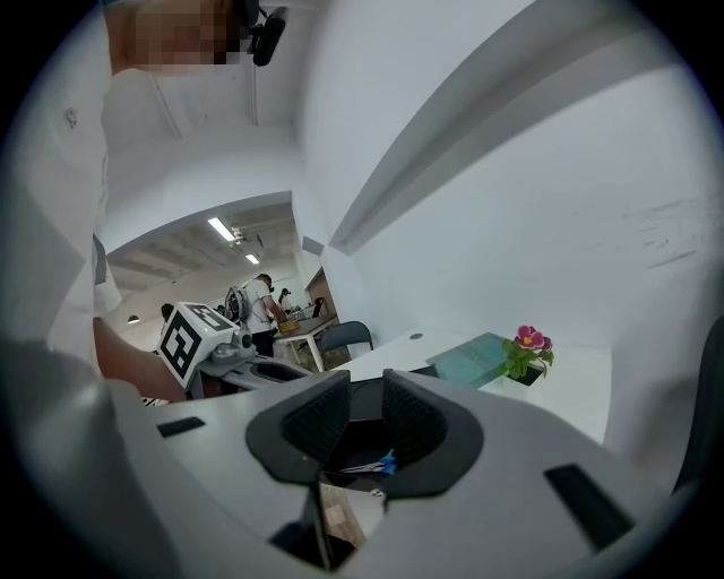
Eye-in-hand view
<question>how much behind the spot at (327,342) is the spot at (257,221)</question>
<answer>144.9 cm.</answer>
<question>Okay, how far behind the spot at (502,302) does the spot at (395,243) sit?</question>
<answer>40.1 cm.</answer>
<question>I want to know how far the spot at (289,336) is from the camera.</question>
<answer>175.6 cm.</answer>
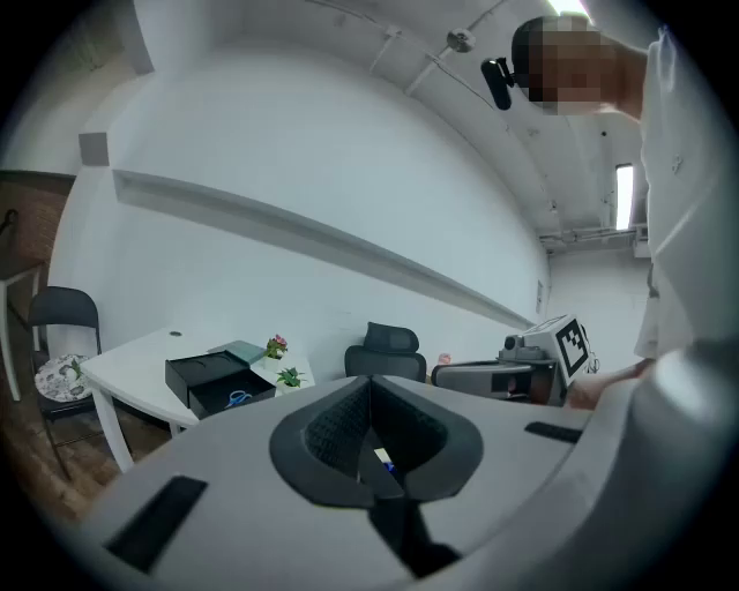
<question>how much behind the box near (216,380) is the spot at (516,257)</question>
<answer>159.6 cm.</answer>
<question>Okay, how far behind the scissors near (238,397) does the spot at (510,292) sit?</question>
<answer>145.5 cm.</answer>
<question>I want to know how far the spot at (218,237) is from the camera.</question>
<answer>70.7 cm.</answer>
